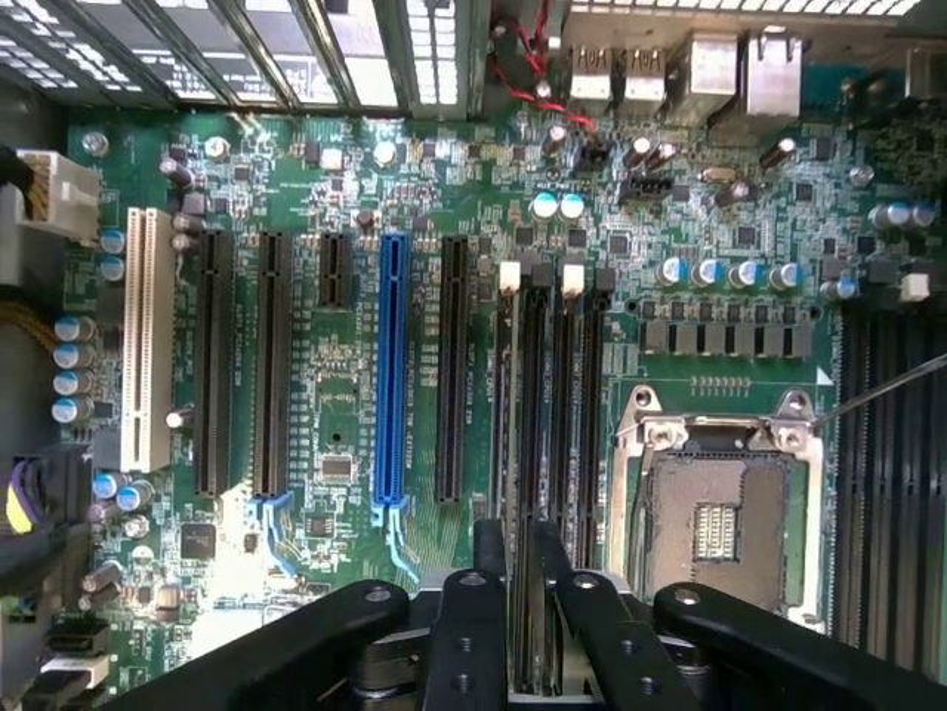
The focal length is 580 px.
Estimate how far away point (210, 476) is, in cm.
19.4
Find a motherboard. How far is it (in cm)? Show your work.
Location: (403, 332)
Edge pixels: (58, 401), (838, 398)
Size in the image = √((838 − 58)² + (401 − 398)²) = 780 px
Real size ≈ 27.0 cm
Depth = focal length × real size ÷ size in the image = 580 × 27.0 ÷ 780 = 20.1 cm
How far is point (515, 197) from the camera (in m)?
0.20
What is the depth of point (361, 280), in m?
0.20
